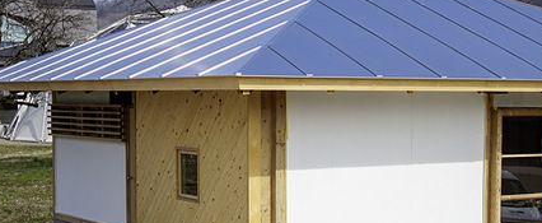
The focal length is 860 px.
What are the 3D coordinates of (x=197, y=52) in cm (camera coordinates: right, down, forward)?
(-85, -68, 1015)

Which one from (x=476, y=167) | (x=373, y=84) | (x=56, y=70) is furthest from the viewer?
(x=56, y=70)

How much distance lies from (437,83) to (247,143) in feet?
7.09

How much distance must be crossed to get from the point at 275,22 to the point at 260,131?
1.77 meters

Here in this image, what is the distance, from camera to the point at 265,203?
937 centimetres

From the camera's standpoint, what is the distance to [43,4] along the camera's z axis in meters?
28.8

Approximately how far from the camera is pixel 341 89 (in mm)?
8784

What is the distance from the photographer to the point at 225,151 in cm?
966

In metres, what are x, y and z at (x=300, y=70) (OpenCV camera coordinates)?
(0.30, -0.41, 8.68)

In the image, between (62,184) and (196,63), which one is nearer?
(196,63)

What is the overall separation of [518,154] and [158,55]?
4.73 m

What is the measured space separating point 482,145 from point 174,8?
2506cm

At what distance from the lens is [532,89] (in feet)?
32.7

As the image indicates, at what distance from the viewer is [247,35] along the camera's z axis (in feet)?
33.7

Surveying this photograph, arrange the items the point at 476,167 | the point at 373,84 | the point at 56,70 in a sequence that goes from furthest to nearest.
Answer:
the point at 56,70, the point at 476,167, the point at 373,84

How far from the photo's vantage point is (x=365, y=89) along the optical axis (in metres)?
8.92

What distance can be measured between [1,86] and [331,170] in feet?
19.7

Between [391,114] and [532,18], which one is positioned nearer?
[391,114]

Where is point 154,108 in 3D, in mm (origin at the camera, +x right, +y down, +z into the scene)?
(-1502, -31, 11281)

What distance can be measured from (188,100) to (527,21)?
5.56 m

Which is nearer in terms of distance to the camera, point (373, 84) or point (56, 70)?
point (373, 84)

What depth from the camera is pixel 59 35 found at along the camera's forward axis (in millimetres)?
28650

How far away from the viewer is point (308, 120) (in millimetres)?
9557
